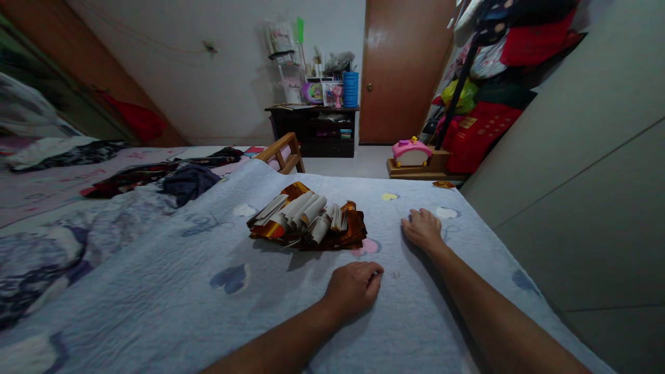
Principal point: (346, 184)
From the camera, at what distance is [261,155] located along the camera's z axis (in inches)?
28.68

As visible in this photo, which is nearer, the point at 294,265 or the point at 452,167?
the point at 294,265

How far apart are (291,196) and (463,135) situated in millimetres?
1051

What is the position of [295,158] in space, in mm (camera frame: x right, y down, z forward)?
(-339, -228, 1074)

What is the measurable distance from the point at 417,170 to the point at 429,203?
2.250 ft

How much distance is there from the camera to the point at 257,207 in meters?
0.541

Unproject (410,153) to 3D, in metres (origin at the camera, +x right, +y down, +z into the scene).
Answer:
(0.424, -0.268, 1.066)

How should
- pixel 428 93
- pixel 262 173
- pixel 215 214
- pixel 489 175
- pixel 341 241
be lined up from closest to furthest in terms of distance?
pixel 341 241
pixel 215 214
pixel 262 173
pixel 489 175
pixel 428 93

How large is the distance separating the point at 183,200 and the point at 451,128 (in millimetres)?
1308

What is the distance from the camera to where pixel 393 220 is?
0.461 metres

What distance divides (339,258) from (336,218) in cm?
12.2

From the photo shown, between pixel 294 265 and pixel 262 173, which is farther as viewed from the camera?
pixel 262 173

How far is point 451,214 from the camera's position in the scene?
1.584 feet

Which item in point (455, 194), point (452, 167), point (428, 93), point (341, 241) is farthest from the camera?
point (428, 93)

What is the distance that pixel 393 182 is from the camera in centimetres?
63.3

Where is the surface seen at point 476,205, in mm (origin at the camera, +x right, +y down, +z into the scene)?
(794, 172, 982)

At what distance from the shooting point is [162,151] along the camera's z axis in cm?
114.0

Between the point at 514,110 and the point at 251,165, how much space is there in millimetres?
1205

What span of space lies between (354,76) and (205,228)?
1.738 metres

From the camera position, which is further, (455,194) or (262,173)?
(262,173)

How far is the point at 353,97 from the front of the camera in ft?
4.926

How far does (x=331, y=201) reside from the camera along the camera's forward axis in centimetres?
53.0

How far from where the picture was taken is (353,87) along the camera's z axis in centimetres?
142.8
